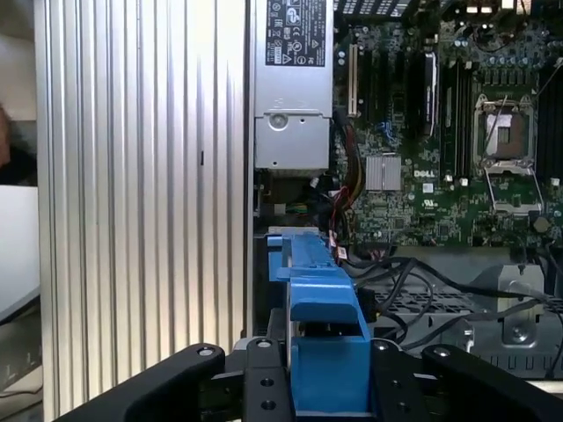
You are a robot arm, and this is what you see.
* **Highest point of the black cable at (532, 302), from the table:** 0.133 m
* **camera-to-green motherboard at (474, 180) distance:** 0.447 m
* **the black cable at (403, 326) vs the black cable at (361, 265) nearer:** The black cable at (403, 326)
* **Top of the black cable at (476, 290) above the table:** 0.103 m
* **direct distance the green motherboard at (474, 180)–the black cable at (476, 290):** 0.143 m
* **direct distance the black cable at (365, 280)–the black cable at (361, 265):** 0.025 m
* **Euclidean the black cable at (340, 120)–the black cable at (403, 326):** 0.231 m
